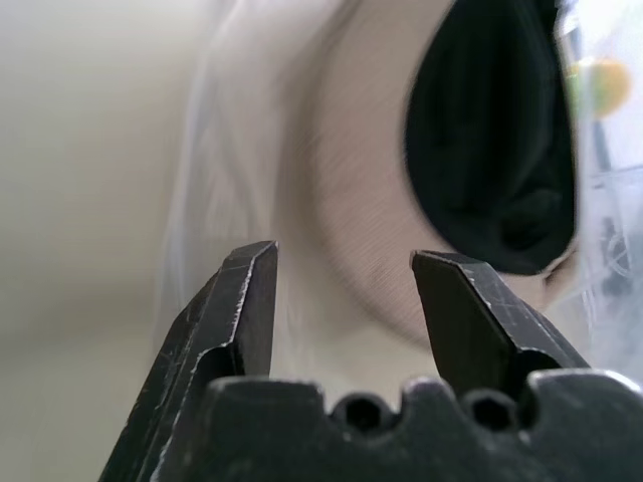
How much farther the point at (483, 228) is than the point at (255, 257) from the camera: 11 centimeters.
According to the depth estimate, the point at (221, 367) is 6 centimeters from the camera.
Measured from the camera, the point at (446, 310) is 8 centimeters away.
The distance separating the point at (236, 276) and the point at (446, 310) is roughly 4 centimeters.
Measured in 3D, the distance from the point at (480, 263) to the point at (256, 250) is 5 centimeters.
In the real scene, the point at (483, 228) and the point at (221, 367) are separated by 17 centimeters, point to point.
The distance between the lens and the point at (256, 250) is 9 centimeters.
